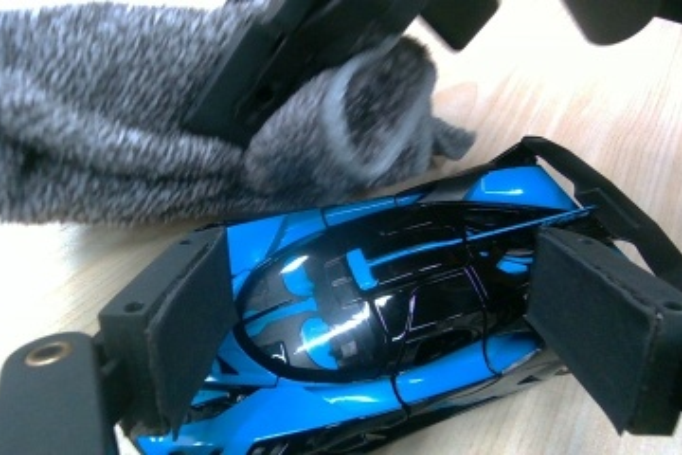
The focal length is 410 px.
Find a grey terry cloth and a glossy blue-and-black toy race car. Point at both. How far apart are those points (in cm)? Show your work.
Grey terry cloth: pixel (71, 80), depth ~ 10.6 cm
Glossy blue-and-black toy race car: pixel (383, 338), depth ~ 9.8 cm
Gap across the image ~ 10.3 cm
Depth gap = 10.6 - 9.8 = 0.8 cm
Distance = sqrt(gap across the image**2 + depth gap**2) = sqrt(10.3**2 + 0.8**2) = 10.3 cm
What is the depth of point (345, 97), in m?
0.106
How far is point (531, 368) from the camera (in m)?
0.105
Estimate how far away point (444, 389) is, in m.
0.096
